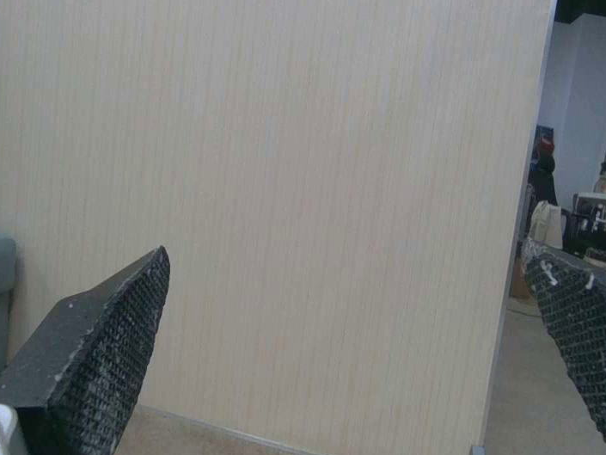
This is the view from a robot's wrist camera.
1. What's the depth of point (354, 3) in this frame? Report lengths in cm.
88.1 cm
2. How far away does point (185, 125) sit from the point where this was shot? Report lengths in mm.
964 mm
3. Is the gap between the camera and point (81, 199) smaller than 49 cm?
No
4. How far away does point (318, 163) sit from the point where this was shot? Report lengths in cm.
93.0 cm
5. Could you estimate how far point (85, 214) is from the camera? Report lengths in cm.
101.7 cm
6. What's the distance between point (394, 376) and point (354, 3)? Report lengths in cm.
61.7 cm
